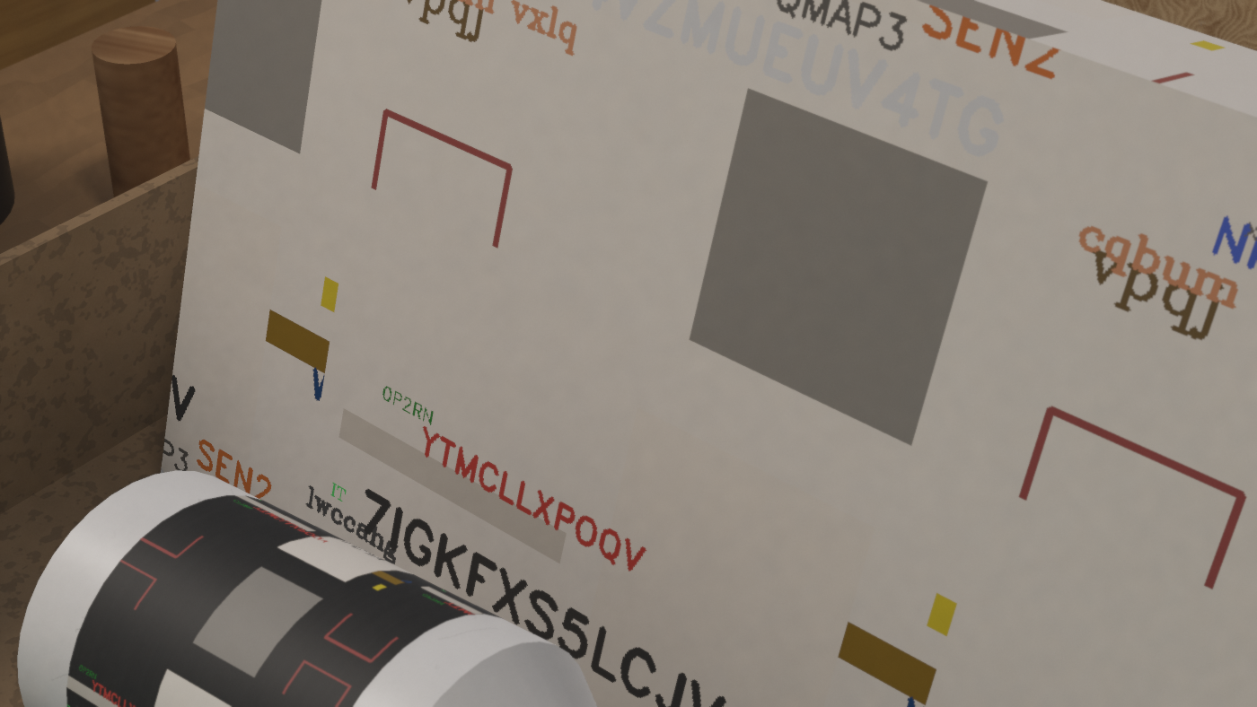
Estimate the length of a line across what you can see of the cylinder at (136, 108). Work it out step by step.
Actual size ≈ 2.5 cm
Opposite edges: (102, 114), (183, 102)
Apparent size = √((183 - 102)² + (114 - 102)²) = 82 px
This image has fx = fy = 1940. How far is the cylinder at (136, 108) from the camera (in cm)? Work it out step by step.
Distance from the camera = focal length × actual size / apparent size = 1940 × 2.5 / 82 = 59.1 cm
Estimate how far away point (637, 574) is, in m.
0.411
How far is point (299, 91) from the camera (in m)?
0.442
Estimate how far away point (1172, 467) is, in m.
0.334
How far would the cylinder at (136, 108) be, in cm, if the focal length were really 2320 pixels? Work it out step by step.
Distance from the camera = focal length × actual size / apparent size = 2320 × 2.5 / 82 = 70.7 cm
